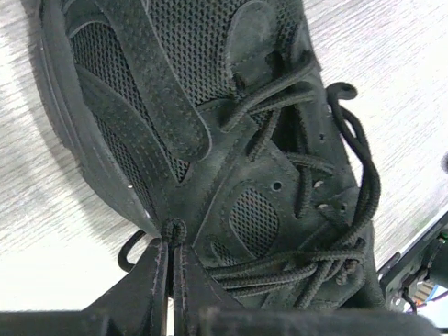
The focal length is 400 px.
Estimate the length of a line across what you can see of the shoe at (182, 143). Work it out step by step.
Physical span ≈ 13.0 cm
Opposite edges: (63, 143), (367, 143)
Apparent span = 367 - 63 = 304 px
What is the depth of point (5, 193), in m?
0.174
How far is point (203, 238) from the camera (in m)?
0.162
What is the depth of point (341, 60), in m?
0.271
